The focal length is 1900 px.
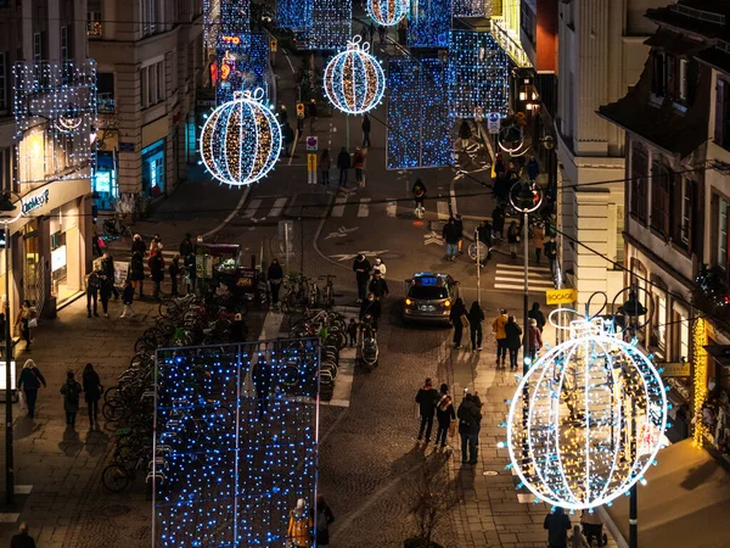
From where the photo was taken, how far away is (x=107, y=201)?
70.9m

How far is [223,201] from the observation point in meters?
74.0

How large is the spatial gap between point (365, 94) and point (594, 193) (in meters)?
19.7

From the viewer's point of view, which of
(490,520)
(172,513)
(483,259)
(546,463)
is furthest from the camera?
(483,259)

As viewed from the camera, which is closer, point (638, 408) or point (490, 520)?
point (638, 408)

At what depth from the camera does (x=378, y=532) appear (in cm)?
3725

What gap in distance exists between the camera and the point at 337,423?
44875 millimetres

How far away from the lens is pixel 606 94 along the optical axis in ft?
165

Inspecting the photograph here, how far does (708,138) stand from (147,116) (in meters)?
38.5

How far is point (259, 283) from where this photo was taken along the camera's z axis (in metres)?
56.6

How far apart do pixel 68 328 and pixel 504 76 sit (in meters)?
24.3

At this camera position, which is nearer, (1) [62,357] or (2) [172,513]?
(2) [172,513]

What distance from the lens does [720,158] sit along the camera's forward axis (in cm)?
3528

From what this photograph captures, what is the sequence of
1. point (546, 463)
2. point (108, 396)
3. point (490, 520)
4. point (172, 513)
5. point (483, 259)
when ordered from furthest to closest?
point (483, 259) > point (108, 396) > point (490, 520) > point (172, 513) > point (546, 463)

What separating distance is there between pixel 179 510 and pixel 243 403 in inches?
113

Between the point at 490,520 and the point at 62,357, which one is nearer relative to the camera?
the point at 490,520

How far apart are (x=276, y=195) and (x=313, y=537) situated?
4246 centimetres

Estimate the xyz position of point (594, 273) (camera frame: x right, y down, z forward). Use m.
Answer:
(5.98, -0.02, 49.66)

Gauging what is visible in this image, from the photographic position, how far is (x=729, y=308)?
113 feet

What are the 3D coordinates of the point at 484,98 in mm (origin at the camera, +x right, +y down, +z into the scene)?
(4604, -6754, 73125)

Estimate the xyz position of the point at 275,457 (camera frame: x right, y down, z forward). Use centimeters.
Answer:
(-163, 333, 3459)

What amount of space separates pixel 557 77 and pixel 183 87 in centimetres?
2440

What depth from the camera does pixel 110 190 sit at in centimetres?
7075
